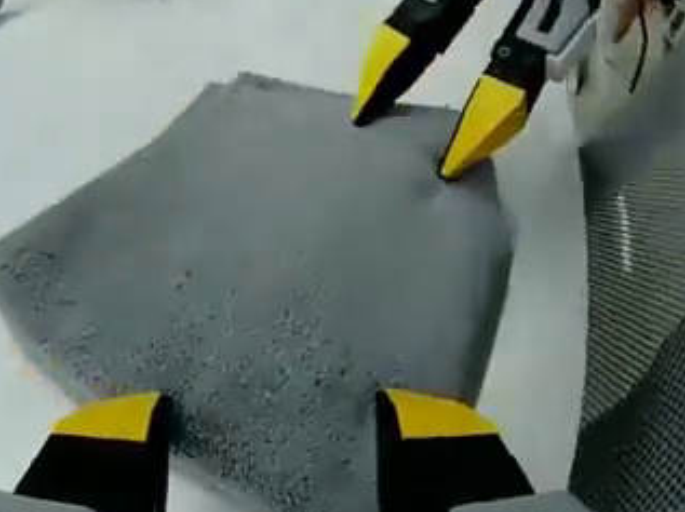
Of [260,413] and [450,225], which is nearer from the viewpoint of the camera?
[260,413]

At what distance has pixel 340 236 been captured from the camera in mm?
170

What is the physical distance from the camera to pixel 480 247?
0.593ft

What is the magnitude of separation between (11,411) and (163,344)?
7.8 cm

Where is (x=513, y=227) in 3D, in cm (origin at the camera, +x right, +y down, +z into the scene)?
(9.1, -1.3, 23.1)

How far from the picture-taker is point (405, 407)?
0.349 ft

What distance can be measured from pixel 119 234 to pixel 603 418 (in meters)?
0.213

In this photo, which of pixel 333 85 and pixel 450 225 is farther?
pixel 333 85

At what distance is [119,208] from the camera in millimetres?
171

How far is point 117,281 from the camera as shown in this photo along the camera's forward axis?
14.5cm

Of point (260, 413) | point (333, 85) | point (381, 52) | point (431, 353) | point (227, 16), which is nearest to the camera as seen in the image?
point (260, 413)

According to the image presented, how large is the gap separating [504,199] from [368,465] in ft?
0.574

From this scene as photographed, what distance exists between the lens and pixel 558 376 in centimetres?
17.6

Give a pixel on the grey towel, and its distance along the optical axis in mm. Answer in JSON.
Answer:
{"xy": [264, 279], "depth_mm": 154}

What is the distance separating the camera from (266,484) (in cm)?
11.4

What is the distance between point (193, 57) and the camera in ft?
1.083

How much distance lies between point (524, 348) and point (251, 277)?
0.119 metres

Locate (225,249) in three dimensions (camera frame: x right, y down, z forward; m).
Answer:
(-0.042, -0.002, 0.161)
